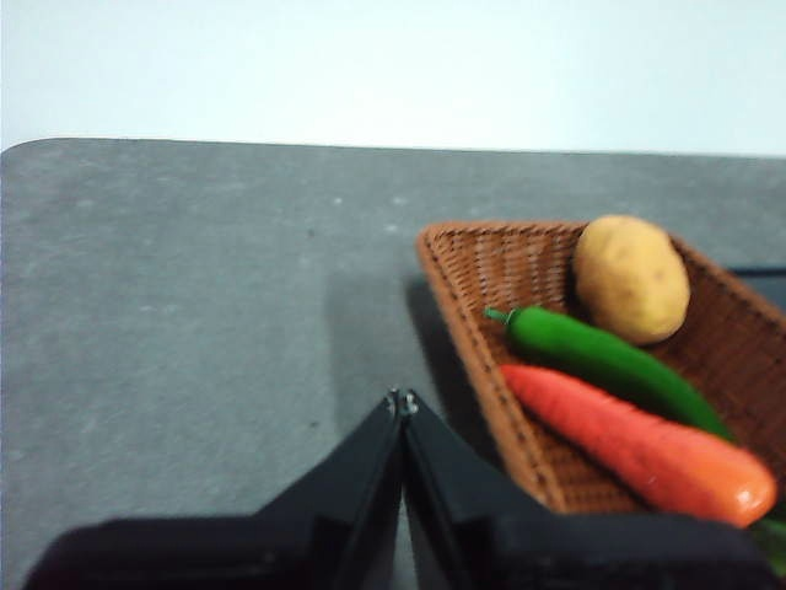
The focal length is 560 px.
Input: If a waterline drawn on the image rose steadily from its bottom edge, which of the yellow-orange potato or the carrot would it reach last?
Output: the yellow-orange potato
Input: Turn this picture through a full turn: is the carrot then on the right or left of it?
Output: right
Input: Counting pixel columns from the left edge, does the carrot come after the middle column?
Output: yes
